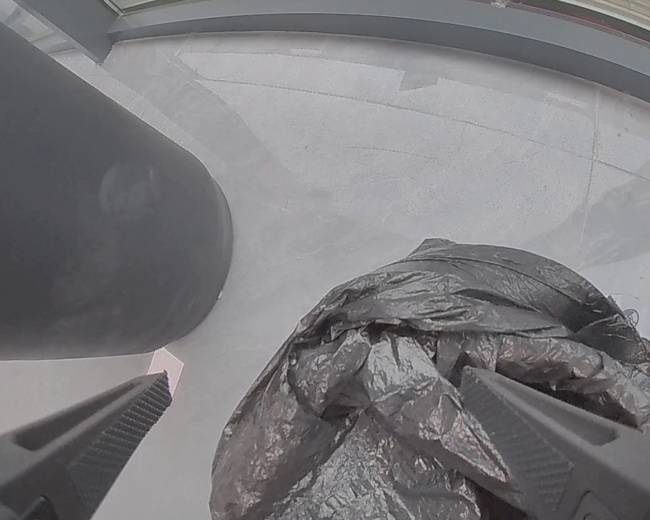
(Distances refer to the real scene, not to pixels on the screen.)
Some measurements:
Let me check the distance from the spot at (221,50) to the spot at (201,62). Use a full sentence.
The distance from the spot at (221,50) to the spot at (201,62) is 2.0 inches.

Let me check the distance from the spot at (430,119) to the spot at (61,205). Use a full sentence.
The distance from the spot at (430,119) to the spot at (61,205) is 16.4 inches.

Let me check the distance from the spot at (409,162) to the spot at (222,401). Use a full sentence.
The distance from the spot at (409,162) to the spot at (222,401) is 16.1 inches.

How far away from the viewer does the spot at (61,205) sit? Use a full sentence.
From the lens, the spot at (61,205) is about 7.2 inches away.

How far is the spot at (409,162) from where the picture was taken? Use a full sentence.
From where the picture was taken, the spot at (409,162) is about 14.8 inches away.

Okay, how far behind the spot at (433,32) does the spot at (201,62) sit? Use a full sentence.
The front-to-back separation from the spot at (433,32) back to the spot at (201,62) is 6.6 inches.

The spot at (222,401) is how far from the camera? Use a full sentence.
The spot at (222,401) has a depth from the camera of 16.1 inches.

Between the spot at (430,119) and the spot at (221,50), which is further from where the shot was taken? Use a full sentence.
Out of the spot at (221,50) and the spot at (430,119), the one further from the camera is the spot at (221,50).

